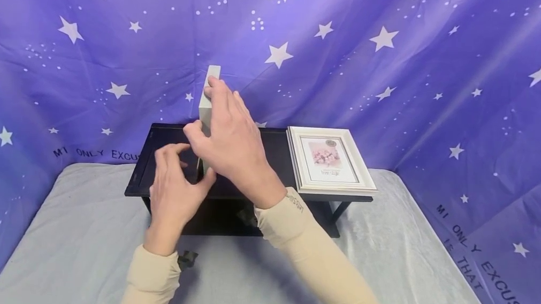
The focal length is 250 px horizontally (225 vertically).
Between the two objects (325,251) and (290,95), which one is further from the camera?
(290,95)

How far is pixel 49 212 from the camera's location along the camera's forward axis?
1.784 ft

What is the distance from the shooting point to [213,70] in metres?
0.426

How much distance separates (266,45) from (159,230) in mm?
404

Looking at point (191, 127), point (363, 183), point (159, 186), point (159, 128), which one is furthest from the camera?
point (159, 128)

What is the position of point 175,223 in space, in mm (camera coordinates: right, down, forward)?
(-147, 122, 365)

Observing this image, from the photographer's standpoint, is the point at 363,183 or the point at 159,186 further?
the point at 363,183

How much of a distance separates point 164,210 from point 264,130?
0.353 meters

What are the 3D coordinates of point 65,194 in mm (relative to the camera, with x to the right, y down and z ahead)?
(-532, 120, 585)

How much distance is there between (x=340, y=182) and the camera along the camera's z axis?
0.505 meters

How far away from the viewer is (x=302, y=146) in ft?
1.881

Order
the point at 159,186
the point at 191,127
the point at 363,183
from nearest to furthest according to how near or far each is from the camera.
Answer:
the point at 191,127 < the point at 159,186 < the point at 363,183

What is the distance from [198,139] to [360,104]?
1.394 feet

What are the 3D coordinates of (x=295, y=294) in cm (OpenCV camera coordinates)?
(5.1, 32.9, 51.3)

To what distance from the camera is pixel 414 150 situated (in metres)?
0.783

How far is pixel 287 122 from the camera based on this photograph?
64.8cm

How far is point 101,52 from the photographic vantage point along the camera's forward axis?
0.446m

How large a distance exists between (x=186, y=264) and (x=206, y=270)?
14.4 cm

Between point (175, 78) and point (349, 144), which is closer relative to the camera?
point (175, 78)

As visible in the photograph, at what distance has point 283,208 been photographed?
33.1 cm

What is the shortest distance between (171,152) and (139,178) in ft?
0.396

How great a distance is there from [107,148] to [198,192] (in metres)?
0.427

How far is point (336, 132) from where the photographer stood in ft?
2.025
